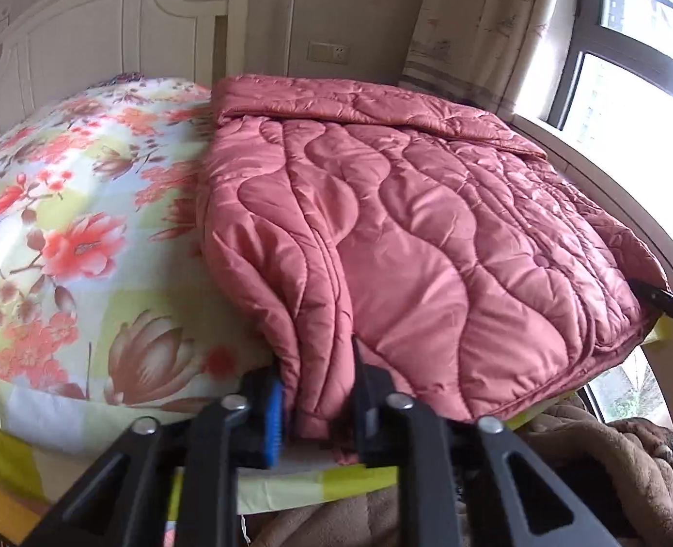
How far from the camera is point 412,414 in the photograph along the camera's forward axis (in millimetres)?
73

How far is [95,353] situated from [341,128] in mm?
310

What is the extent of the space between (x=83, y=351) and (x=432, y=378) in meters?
0.17

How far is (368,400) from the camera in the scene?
83mm

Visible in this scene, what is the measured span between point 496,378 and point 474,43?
1016 millimetres

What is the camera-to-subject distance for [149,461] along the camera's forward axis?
0.169 feet

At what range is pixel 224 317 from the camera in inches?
5.58

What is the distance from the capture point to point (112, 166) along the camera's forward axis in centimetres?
22.8

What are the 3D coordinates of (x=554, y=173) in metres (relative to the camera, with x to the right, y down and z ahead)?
(0.358, -0.161, 0.372)

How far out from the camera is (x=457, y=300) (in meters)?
0.15

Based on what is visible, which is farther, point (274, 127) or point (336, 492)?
point (274, 127)

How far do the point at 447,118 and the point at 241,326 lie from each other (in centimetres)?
39.2

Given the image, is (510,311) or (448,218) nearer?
(510,311)

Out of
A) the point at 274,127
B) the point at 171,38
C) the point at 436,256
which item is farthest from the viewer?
the point at 171,38

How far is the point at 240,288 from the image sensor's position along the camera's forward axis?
0.353ft

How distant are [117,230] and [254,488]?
188 mm

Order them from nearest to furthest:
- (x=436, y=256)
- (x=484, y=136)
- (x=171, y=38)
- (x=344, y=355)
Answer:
(x=344, y=355) < (x=436, y=256) < (x=484, y=136) < (x=171, y=38)

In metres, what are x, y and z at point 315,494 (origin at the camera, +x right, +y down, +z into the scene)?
(-0.007, 0.095, 0.103)

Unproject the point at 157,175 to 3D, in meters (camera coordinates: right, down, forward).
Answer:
(-0.164, -0.091, 0.229)

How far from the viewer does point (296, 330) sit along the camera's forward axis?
0.10 meters

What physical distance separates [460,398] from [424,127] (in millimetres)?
337

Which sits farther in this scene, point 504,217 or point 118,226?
point 504,217

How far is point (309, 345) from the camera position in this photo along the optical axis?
0.10 meters
